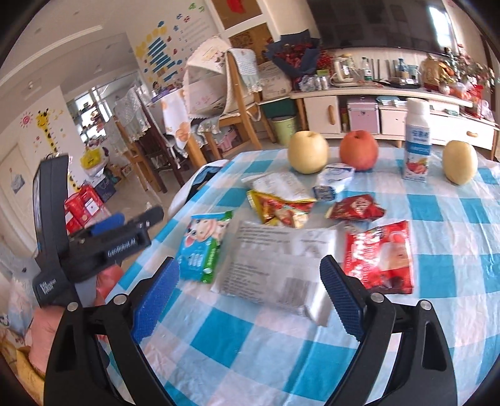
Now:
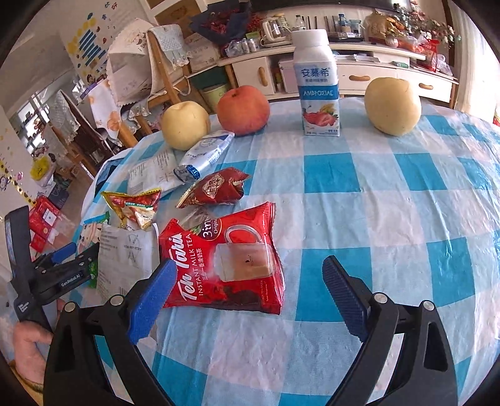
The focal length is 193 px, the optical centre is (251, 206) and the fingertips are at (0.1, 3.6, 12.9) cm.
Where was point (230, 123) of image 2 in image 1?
[352, 159]
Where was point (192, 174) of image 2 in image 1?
[332, 194]
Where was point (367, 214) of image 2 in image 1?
[448, 235]
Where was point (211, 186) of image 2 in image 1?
[359, 205]
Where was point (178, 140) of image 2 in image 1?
[306, 163]
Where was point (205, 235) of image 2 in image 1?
[378, 235]
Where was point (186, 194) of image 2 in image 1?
[331, 209]
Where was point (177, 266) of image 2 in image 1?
[357, 257]
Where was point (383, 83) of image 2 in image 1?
[457, 145]
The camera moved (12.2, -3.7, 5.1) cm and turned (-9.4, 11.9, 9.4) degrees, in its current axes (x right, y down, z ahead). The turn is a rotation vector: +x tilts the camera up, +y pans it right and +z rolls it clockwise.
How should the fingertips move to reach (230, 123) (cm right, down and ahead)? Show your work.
Match in image 1: (352, 159)
Lens distortion: too large to triangulate
Depth by eye ~ 24.9 cm
Right of the camera ~ -2.9 cm
Down from the camera ~ -11.5 cm
From the fingertips = (right, down, depth) - fingertips = (-2.9, -11.5, 24.9) - (0.1, 3.6, 12.9) = (-3.0, -15.1, 12.0) cm
Would closing now pinch that exact spot? no
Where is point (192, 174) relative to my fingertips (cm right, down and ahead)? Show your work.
Match in image 1: (332, 194)
Lens distortion: too large to triangulate
Depth by eye ~ 21.4 cm
Right of the camera ~ -6.8 cm
Down from the camera ~ -3.8 cm
From the fingertips = (right, down, depth) - fingertips = (-6.8, -3.8, 21.4) - (0.1, 3.6, 12.9) = (-6.9, -7.4, 8.5) cm
Would closing now pinch that exact spot? no
